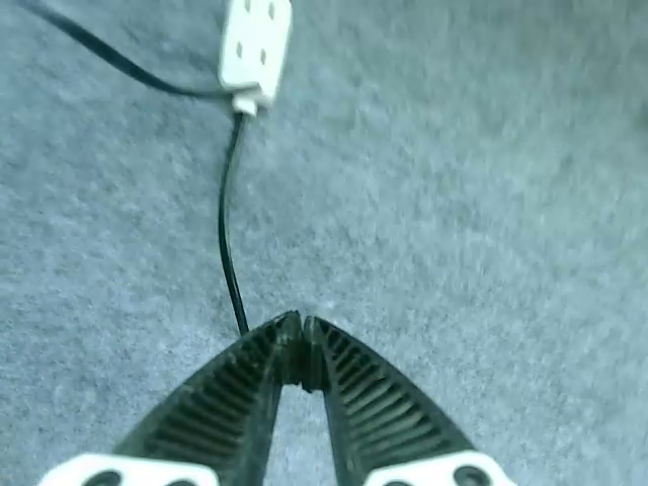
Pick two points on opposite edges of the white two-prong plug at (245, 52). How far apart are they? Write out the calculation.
Real span ~ 3.1 cm
Endpoints: (221, 49), (283, 59)
Span in pixels = sqrt((283 - 221)**2 + (59 - 49)**2) = 63 px
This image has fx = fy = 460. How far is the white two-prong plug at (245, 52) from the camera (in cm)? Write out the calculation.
Distance = focal length * real span / span in pixels = 460 * 3.1 / 63 = 22.6 cm
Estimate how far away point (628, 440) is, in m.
0.300
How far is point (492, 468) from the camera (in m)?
0.077
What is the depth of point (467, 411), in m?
0.279
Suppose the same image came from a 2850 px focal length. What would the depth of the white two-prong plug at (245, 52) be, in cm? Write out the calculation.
Distance = focal length * real span / span in pixels = 2850 * 3.1 / 63 = 140.2 cm
